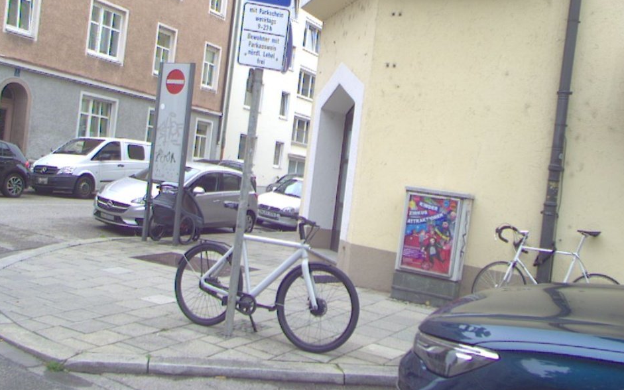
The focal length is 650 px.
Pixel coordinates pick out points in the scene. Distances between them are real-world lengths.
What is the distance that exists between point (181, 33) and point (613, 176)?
24.1m

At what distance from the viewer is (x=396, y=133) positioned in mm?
8462

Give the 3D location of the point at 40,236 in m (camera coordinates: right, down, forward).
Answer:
(-4.52, 0.66, 10.73)

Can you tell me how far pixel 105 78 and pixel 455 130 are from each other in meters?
19.9

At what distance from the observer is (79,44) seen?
77.8 feet

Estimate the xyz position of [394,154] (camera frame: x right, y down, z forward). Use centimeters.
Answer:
(105, -50, 845)

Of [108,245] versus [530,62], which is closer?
[530,62]

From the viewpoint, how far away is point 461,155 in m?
8.08

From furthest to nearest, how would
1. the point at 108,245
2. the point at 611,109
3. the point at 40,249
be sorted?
the point at 108,245 > the point at 40,249 > the point at 611,109

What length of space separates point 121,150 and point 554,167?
50.2 feet

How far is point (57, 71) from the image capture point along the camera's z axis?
74.6ft

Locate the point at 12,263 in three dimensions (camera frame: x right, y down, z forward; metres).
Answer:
(-3.79, 0.84, 8.14)

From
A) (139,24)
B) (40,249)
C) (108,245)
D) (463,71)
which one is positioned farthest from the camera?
(139,24)

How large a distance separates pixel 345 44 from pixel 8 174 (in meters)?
10.4

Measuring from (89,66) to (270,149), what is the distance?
1378 cm

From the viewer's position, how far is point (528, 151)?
7716 millimetres

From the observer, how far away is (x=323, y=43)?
1088 centimetres

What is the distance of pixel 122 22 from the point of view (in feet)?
84.1

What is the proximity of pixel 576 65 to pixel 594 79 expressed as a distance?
24 cm

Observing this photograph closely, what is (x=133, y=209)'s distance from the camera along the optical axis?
12.1 meters

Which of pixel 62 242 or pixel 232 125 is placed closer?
pixel 62 242

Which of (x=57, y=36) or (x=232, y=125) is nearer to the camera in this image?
(x=57, y=36)

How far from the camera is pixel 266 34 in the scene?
5.61m
